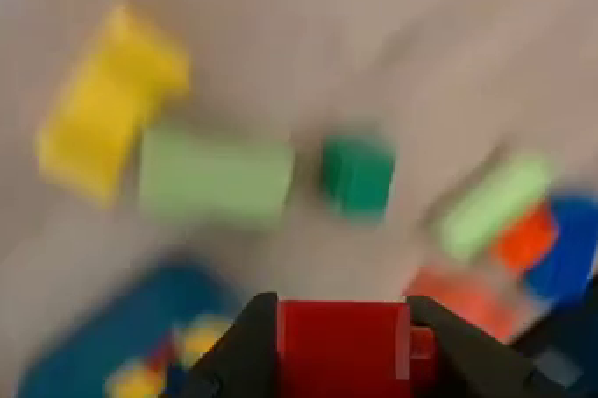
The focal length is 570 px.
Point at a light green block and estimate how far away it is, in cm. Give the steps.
Pixel: (509, 191)
Edge pixels: (444, 250), (543, 160)
Size in the image = √((543 − 444)² + (250 − 160)²) = 134 px
Actual size ≈ 6.6 cm
Distance from the camera = focal length × actual size / size in the image = 570 × 6.6 / 134 = 28.1 cm
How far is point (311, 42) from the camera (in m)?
0.243
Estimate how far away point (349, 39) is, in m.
0.247
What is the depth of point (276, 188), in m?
0.238
